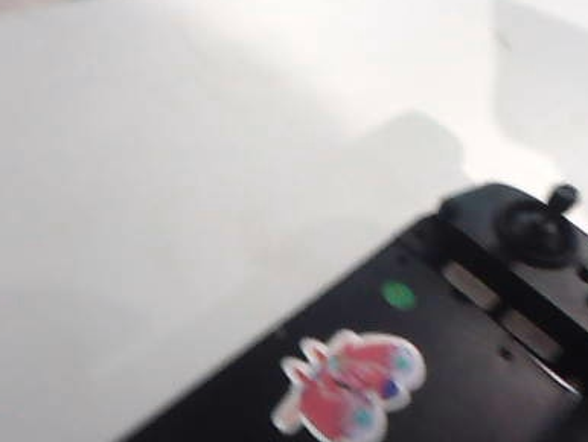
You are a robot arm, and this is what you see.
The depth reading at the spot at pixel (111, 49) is 292 millimeters.
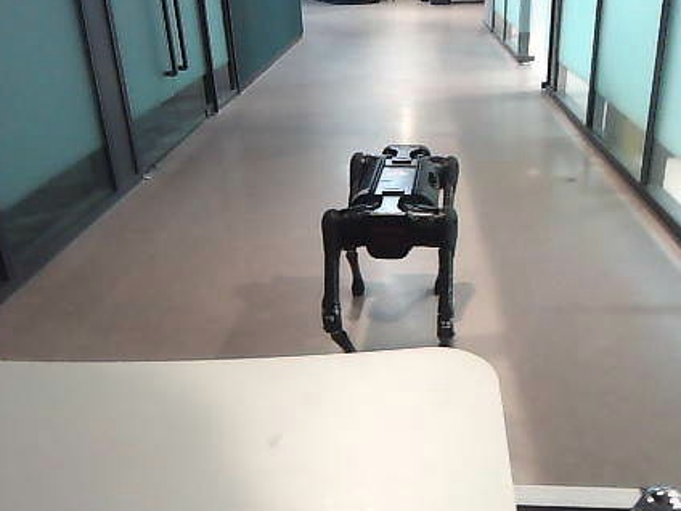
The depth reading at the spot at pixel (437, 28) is 7217 millimeters.
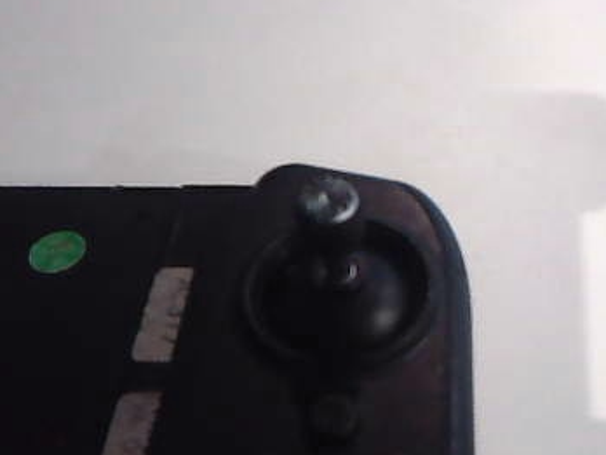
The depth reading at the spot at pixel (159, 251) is 146 millimeters.
